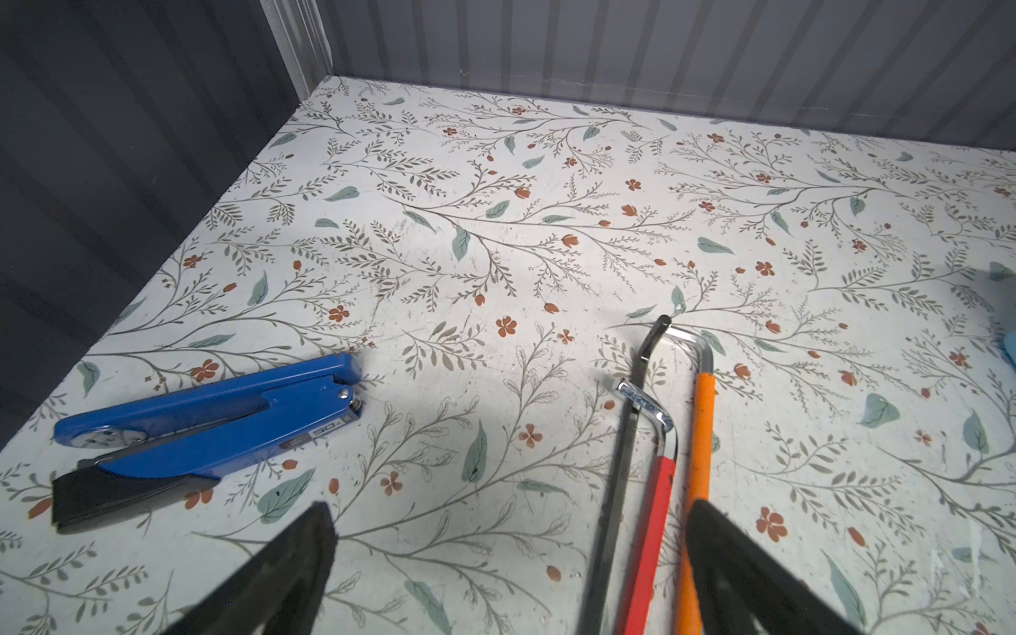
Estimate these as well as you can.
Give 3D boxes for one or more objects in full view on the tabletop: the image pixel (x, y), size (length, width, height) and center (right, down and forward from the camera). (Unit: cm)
blue stapler: [176, 445]; [15.1, 5.2, 3.4]; [-16.2, 6.5, 20.6] cm

